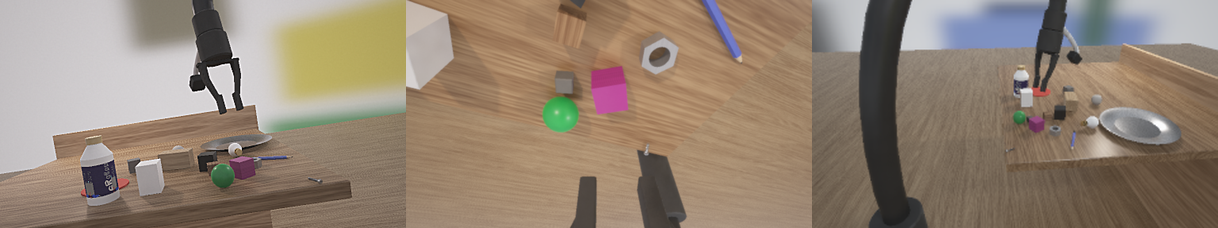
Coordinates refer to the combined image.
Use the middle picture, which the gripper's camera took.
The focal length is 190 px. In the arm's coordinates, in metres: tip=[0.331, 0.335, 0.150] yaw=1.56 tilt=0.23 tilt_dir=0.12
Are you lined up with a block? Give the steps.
Block: pixel (564, 81)
Spot straight below the gripper: (608, 96)
Error right in the picture ≈ -0.045 m
Error up in the picture ≈ 0.009 m
Picture right, in the arm's axes = (cos(yaw), sin(yaw)) = (cos(1.56), sin(1.56)) = (0.011, 1.000)
Picture up, in the arm's axes = (-sin(yaw), cos(yaw)) = (-1.000, 0.011)
Move = error right × picture right + error up × picture up = -0.045 × (0.011, 1.000) + 0.009 × (-1.000, 0.011) = (-0.009, -0.045) m
Target = tip + move = (0.331, 0.335) + (-0.009, -0.045) = (0.322, 0.290) m
Length of the move = √((-0.009)² + (-0.045)²) = 0.046 m
Lined up (within 0.02 m)? 0.046 ≥ 0.02, so no
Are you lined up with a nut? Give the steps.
Nut: pixel (662, 60)
Spot straight below the gripper: (608, 96)
Error right in the picture ≈ 0.057 m
Error up in the picture ≈ 0.026 m
Picture right, in the arm's axes = (cos(yaw), sin(yaw)) = (cos(1.56), sin(1.56)) = (0.011, 1.000)
Picture up, in the arm's axes = (-sin(yaw), cos(yaw)) = (-1.000, 0.011)
Move = error right × picture right + error up × picture up = 0.057 × (0.011, 1.000) + 0.026 × (-1.000, 0.011) = (-0.025, 0.057) m
Target = tip + move = (0.331, 0.335) + (-0.025, 0.057) = (0.306, 0.392) m
Length of the move = √((-0.025)² + 0.057²) = 0.062 m
Lined up (within 0.02 m)? 0.062 ≥ 0.02, so no
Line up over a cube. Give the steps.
Cube: pixel (609, 90)
Spot straight below the gripper: (608, 96)
Error right in the picture ≈ 0.001 m
Error up in the picture ≈ 0.008 m
Picture right, in the arm's axes = (cos(yaw), sin(yaw)) = (cos(1.56), sin(1.56)) = (0.011, 1.000)
Picture up, in the arm's axes = (-sin(yaw), cos(yaw)) = (-1.000, 0.011)
Move = error right × picture right + error up × picture up = 0.001 × (0.011, 1.000) + 0.008 × (-1.000, 0.011) = (-0.008, 0.001) m
Target = tip + move = (0.331, 0.335) + (-0.008, 0.001) = (0.323, 0.336) m
Length of the move = √((-0.008)² + 0.001²) = 0.008 m
Lined up already (within 0.02 m)? 0.008 < 0.02, so yes
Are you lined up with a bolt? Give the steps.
Bolt: pixel (646, 149)
Spot straight below the gripper: (608, 96)
Error right in the picture ≈ 0.066 m
Error up in the picture ≈ -0.127 m
Picture right, in the arm's axes = (cos(yaw), sin(yaw)) = (cos(1.56), sin(1.56)) = (0.011, 1.000)
Picture up, in the arm's axes = (-sin(yaw), cos(yaw)) = (-1.000, 0.011)
Move = error right × picture right + error up × picture up = 0.066 × (0.011, 1.000) + (-0.127) × (-1.000, 0.011) = (0.128, 0.065) m
Target = tip + move = (0.331, 0.335) + (0.128, 0.065) = (0.459, 0.400) m
Length of the move = √(0.128² + 0.065²) = 0.144 m
Lined up (within 0.02 m)? 0.144 ≥ 0.02, so no
